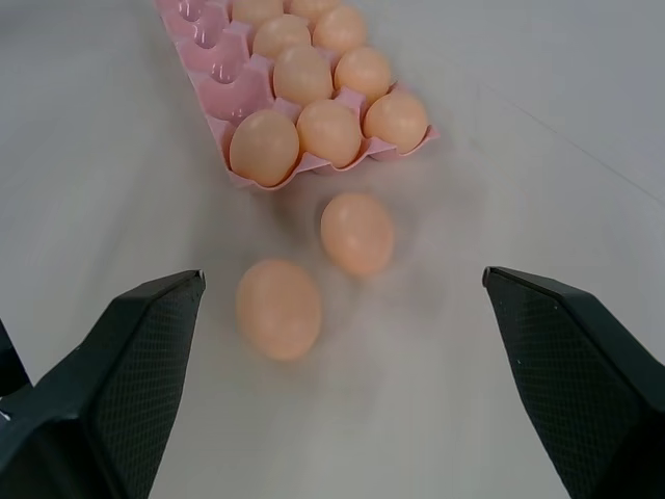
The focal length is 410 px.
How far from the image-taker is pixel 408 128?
0.868 feet

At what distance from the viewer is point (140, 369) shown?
67mm

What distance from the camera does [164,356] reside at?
77 mm

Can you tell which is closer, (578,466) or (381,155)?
(578,466)

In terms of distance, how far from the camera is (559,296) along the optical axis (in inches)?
2.92

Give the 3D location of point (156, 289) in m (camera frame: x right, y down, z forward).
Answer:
(-0.033, 0.008, 0.080)

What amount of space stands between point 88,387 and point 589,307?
0.081m

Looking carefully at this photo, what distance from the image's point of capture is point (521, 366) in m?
0.086

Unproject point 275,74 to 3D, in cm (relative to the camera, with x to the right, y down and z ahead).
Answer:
(-3.4, -11.8, 27.7)

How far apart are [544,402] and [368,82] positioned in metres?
0.255

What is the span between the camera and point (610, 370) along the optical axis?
60 millimetres

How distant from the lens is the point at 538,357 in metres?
0.079

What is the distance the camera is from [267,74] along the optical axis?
0.923 ft

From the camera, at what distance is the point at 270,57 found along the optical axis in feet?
0.966

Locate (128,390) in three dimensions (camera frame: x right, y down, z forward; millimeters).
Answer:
(-31, 22, 63)

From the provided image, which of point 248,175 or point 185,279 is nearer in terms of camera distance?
point 185,279

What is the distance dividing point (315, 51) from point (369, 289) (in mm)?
170

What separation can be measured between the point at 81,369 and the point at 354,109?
9.69 inches

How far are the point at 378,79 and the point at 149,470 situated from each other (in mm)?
279

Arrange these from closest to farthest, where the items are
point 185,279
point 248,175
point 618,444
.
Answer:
point 618,444
point 185,279
point 248,175

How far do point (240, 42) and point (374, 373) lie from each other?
0.813 ft

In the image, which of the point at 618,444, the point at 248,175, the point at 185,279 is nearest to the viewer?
the point at 618,444
